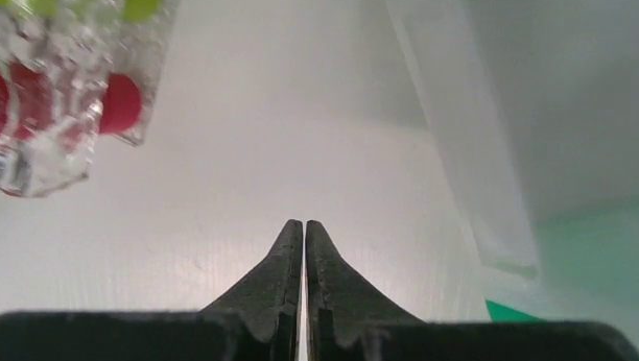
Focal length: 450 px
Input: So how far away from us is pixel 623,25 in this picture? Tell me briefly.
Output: Pixel 623,25 lies at roughly 6.3in from the camera.
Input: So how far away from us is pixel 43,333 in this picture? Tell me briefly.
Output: Pixel 43,333 lies at roughly 1.3in from the camera.
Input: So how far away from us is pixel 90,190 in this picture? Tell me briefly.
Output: Pixel 90,190 lies at roughly 9.2in from the camera.
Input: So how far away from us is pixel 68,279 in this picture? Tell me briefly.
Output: Pixel 68,279 lies at roughly 10.0in from the camera.
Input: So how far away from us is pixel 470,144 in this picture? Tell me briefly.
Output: Pixel 470,144 lies at roughly 5.6in from the camera.
